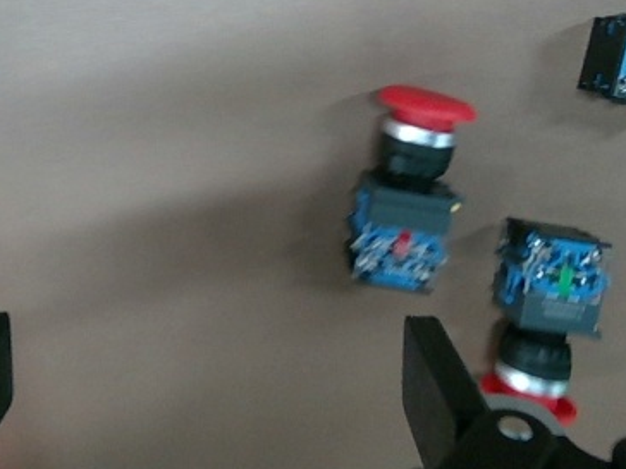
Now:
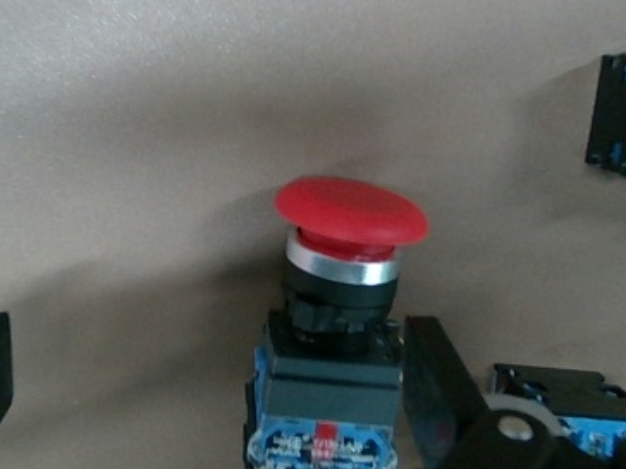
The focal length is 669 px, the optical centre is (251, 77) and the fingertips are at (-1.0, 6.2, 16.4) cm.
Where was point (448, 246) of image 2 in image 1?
[481, 139]
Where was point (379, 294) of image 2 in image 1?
[443, 154]
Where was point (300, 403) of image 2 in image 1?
[391, 217]
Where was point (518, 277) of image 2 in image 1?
[527, 161]
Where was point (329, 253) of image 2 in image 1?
[412, 127]
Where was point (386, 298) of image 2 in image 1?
[447, 157]
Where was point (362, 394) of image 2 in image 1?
[428, 214]
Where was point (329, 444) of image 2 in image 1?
[406, 245]
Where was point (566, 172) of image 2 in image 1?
[564, 93]
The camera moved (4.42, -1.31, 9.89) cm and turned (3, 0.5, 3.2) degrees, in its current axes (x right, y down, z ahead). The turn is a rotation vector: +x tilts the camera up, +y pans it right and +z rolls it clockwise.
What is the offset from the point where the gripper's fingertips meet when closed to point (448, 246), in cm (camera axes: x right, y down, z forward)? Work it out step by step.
In image 1: (481, 139)
Lens distortion: small
Corrected for the turn = (481, 139) rotated by (-3, -0.5, -3.2) degrees = (480, 161)
Parallax in y = 161 − 246 = -85 px
Pixels from centre = 161 − 77 = 84 px
Depth = (focal length × move down − pixels from centre × move ahead) / parallax = (669 × (-1.31) − 84 × 9.89) / (-85) = (-876.39 − 830.76) / (-85) = -1707.15 / (-85) = 20.1 cm
Right of the camera = (x − centre x) × depth / focal length = (448 − 251) × 20.1 / 669 = 5.9 cm
Down from the camera = (y − centre y) × depth / focal length = (246 − 77) × 20.1 / 669 = 5.1 cm
Offset = (right, down, depth) − fingertips = (5.9, 5.1, 20.1) − (-1.0, 6.2, 16.4) = (6.9, -1.1, 3.7) cm
Is that point where the fingertips would close? no
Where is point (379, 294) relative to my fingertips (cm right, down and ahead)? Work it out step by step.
In image 1: (443, 154)
Lens distortion: small
Corrected for the turn = (443, 154) rotated by (-3, -0.5, -3.2) degrees = (443, 179)
Parallax in y = 179 − 294 = -115 px
Pixels from centre = 179 − 77 = 102 px
Depth = (focal length × move down − pixels from centre × move ahead) / parallax = (669 × (-1.31) − 102 × 9.89) / (-115) = (-876.39 − 1008.78) / (-115) = -1885.17 / (-115) = 16.4 cm
Right of the camera = (x − centre x) × depth / focal length = (379 − 251) × 16.4 / 669 = 3.1 cm
Down from the camera = (y − centre y) × depth / focal length = (294 − 77) × 16.4 / 669 = 5.3 cm
Offset = (right, down, depth) − fingertips = (3.1, 5.3, 16.4) − (-1.0, 6.2, 16.4) = (4.1, -0.9, 0.0) cm
Is that point where the fingertips would close? maybe
